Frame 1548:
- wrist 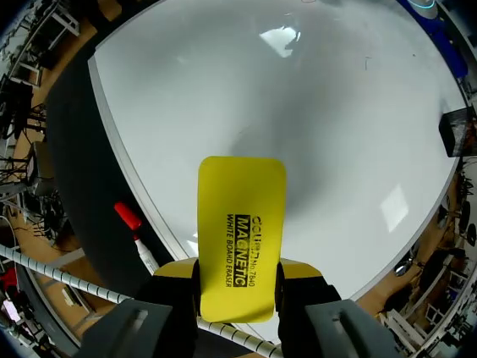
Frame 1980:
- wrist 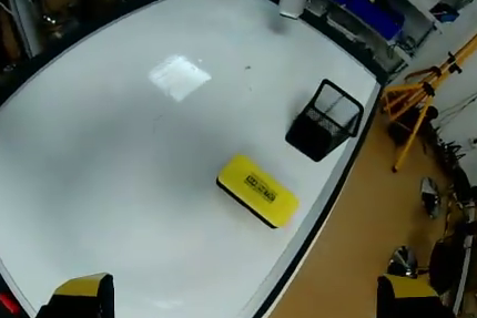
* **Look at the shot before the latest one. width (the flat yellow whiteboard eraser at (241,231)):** 45mm
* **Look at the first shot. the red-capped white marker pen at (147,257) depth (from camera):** 179mm
